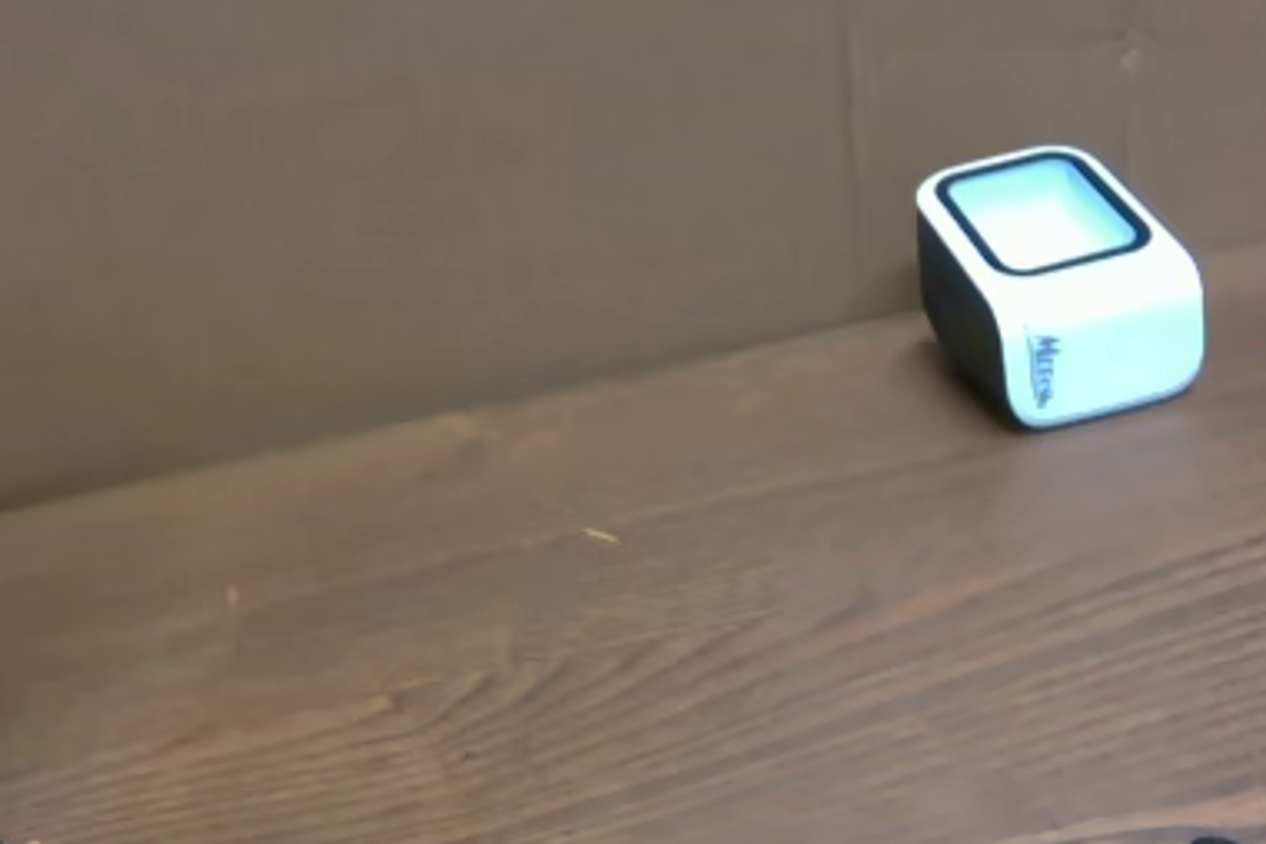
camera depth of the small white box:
46 centimeters.
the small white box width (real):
11 centimeters.
